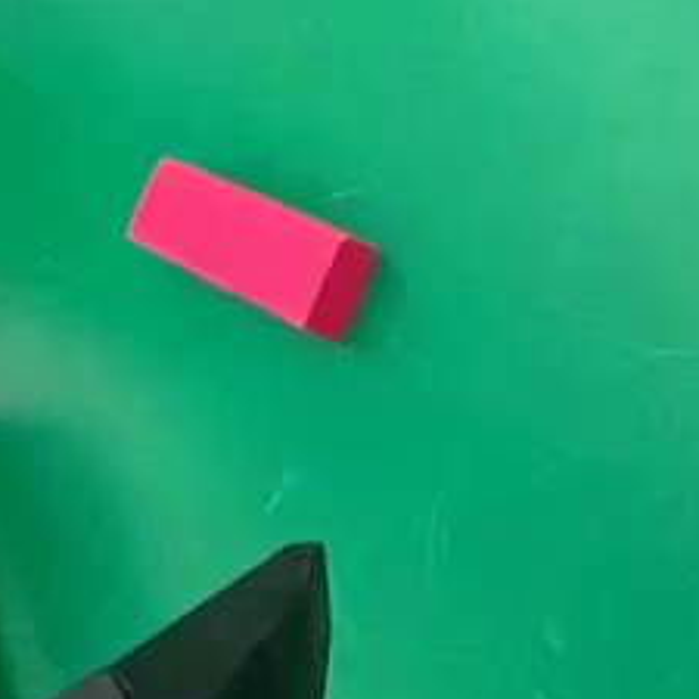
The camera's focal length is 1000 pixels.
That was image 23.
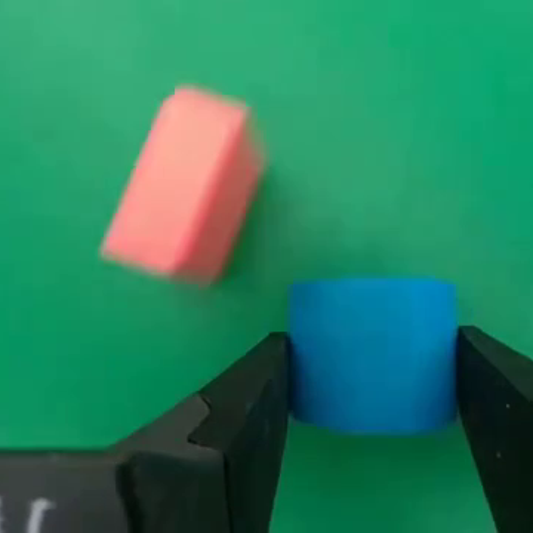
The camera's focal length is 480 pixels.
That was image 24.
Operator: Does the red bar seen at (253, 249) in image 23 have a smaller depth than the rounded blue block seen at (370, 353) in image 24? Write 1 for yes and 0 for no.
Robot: 0
